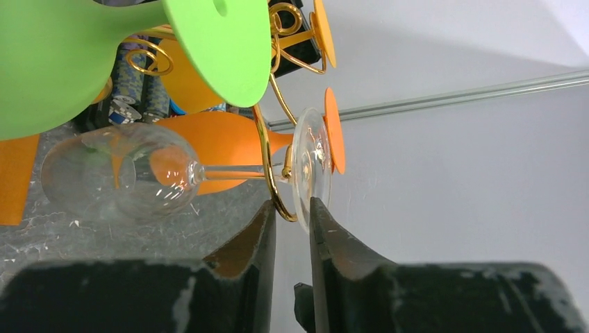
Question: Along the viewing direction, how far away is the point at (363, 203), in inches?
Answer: 35in

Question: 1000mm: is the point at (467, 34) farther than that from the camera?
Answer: No

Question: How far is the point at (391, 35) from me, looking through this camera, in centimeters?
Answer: 64cm

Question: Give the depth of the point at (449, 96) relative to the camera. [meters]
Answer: 0.86m

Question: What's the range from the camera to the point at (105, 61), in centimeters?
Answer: 12cm

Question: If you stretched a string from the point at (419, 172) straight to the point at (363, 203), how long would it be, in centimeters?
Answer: 18cm

